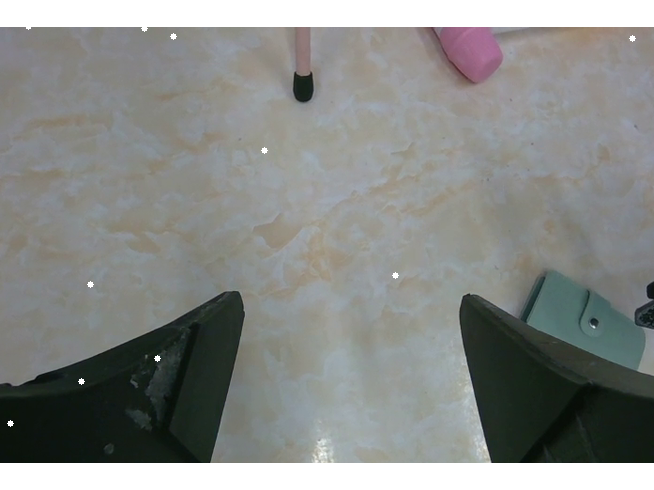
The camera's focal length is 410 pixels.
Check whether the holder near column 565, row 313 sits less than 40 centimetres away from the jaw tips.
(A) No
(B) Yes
B
